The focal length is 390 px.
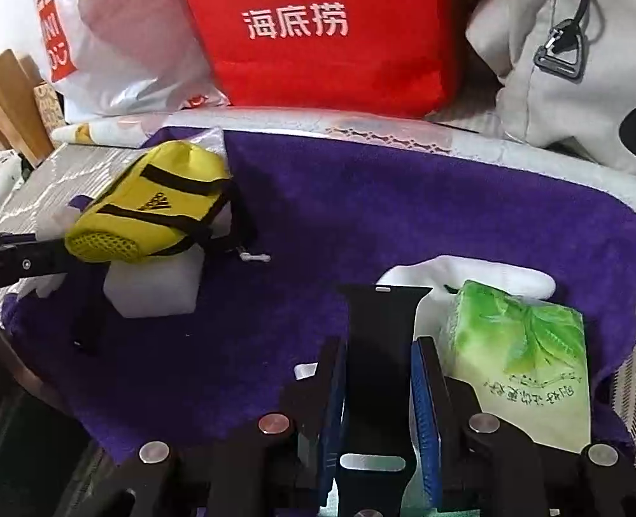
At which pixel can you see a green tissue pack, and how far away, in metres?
(524,351), 0.112 metres

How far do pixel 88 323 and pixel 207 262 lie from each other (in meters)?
0.10

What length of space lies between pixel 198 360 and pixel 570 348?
0.576ft

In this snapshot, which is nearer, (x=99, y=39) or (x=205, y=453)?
(x=205, y=453)

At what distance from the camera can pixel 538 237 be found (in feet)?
0.59

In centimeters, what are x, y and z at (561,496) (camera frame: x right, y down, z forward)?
(4.7, 4.9, 5.7)

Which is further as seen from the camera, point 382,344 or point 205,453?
point 382,344

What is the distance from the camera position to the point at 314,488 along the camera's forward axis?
0.07m

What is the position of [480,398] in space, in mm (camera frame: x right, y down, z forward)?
(47, 42, 103)

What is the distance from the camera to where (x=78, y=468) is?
17.8 centimetres

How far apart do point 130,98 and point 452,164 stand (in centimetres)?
32.5

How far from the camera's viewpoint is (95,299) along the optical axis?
239mm

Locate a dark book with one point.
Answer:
(8,453)

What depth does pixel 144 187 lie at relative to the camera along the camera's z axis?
0.738ft

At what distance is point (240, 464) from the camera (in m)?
0.07

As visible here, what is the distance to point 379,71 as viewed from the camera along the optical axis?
0.882ft

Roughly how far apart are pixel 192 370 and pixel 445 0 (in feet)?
0.93

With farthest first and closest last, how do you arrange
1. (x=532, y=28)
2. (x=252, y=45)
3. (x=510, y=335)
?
(x=252, y=45)
(x=532, y=28)
(x=510, y=335)

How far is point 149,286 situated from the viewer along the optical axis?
0.657 feet

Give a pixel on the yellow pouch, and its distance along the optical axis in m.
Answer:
[155, 204], 0.214 m

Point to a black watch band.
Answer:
(377,344)
